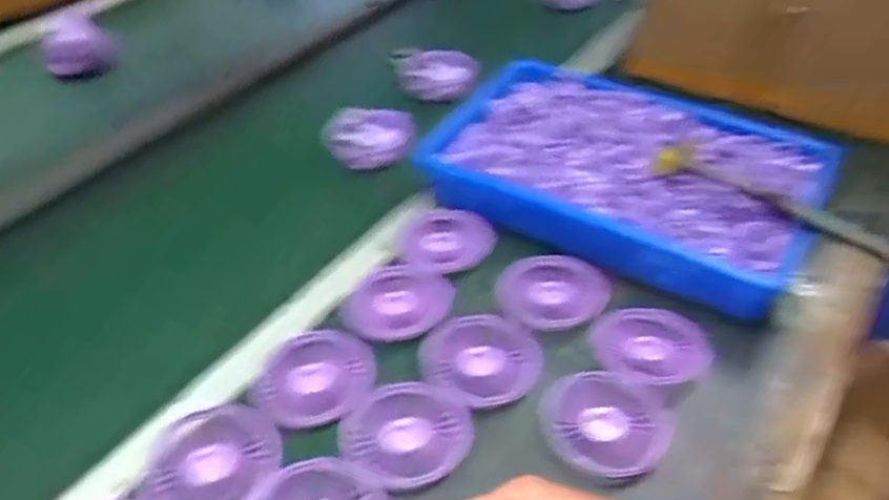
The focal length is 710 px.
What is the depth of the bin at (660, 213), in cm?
76.0
